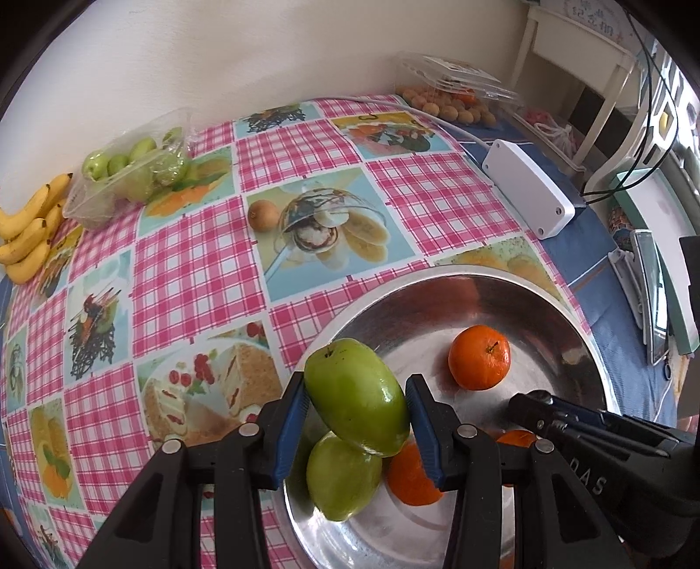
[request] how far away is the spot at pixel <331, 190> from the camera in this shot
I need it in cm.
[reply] 23 centimetres
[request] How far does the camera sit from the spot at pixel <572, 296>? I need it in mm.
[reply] 196 millimetres
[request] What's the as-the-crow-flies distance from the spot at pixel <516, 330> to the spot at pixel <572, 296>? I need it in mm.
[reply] 98 millimetres
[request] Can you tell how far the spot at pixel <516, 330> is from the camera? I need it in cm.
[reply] 17 centimetres
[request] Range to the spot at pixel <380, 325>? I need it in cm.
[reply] 16 centimetres
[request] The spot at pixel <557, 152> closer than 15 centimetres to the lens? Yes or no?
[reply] No
